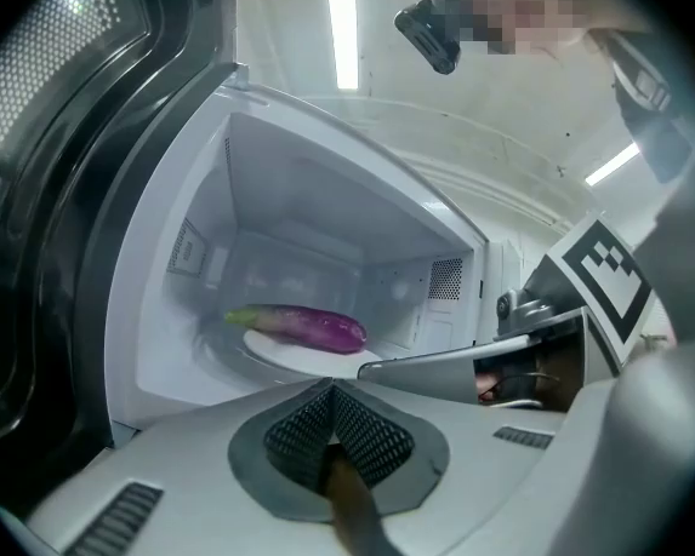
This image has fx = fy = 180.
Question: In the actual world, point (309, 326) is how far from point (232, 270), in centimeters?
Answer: around 20.4 cm

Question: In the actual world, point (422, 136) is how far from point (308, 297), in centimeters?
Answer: around 278.1 cm

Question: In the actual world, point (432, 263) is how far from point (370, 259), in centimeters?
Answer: around 13.1 cm

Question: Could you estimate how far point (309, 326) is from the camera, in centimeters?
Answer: around 19.6 cm

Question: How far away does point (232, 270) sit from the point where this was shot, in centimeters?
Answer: around 29.5 cm

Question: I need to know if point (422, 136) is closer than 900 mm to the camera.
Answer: no

